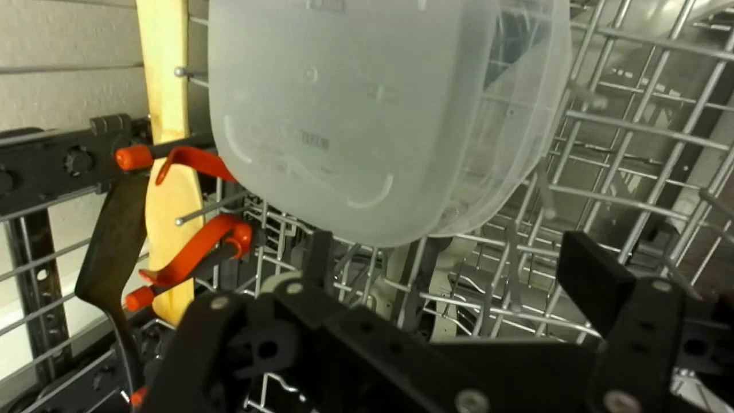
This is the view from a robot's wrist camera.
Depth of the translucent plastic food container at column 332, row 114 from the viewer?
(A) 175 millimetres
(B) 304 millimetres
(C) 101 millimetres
(A) 175 millimetres
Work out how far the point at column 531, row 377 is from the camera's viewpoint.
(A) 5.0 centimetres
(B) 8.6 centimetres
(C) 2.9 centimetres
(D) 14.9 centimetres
(B) 8.6 centimetres
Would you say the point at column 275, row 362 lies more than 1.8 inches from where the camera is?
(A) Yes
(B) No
(A) Yes
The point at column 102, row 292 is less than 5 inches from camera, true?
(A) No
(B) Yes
(A) No
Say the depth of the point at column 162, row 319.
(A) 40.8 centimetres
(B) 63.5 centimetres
(A) 40.8 centimetres
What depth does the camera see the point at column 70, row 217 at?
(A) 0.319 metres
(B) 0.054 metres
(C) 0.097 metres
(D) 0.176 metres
(A) 0.319 metres
